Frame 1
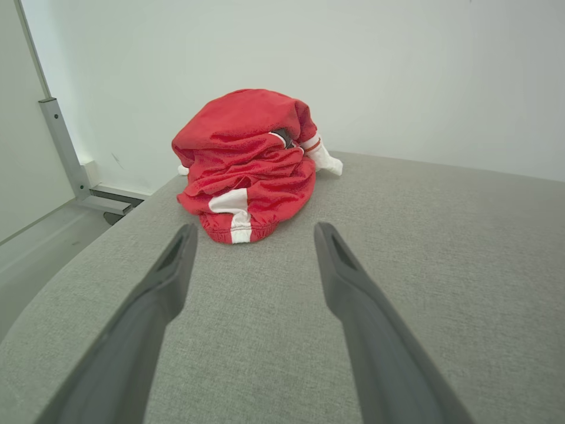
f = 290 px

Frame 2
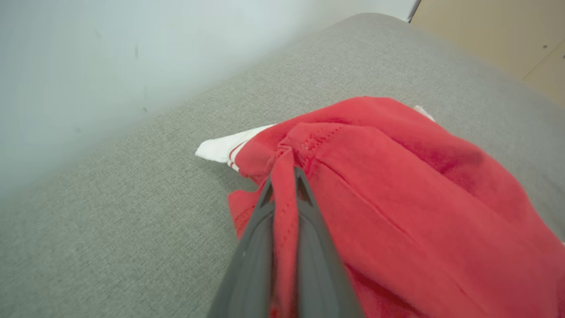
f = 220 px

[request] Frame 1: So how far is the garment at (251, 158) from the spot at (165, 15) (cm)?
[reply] 57.4 centimeters
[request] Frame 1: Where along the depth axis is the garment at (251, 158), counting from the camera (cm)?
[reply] 30.7 centimeters
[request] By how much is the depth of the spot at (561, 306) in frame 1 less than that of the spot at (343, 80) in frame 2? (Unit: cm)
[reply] 6.9 centimeters
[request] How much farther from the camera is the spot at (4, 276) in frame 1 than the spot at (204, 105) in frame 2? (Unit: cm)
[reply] 40.1 centimeters
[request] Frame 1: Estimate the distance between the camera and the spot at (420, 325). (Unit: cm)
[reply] 22.1 centimeters
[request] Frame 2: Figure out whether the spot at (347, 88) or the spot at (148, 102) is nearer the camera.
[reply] The spot at (347, 88)
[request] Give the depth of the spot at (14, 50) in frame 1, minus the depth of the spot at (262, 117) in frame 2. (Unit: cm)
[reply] 35.8 centimeters
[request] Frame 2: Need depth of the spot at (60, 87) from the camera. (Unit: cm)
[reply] 24.4 centimeters
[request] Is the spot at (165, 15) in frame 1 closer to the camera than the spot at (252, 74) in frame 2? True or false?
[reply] False
